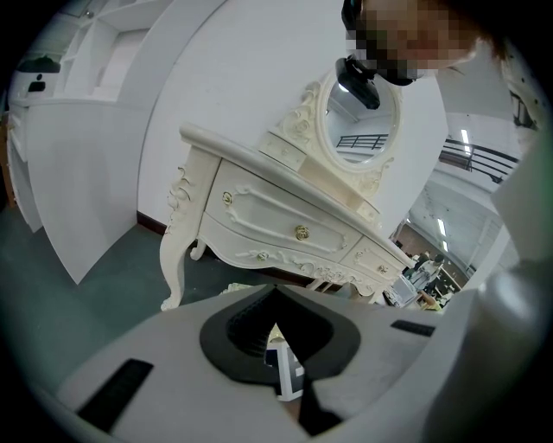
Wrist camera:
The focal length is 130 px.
From the viewpoint of this photo, the spot at 367,288 is 45.1 cm away.
Between the spot at 193,180 and the spot at 168,227, the lens is nearest to the spot at 193,180.
Of the spot at 308,240 and the spot at 198,258, the one nearer the lens is the spot at 308,240.
Measured point to point, the spot at 308,240 and the spot at 193,232 are 27.2 cm apart.
The range from the camera to the spot at 193,232 is 27.5 cm.
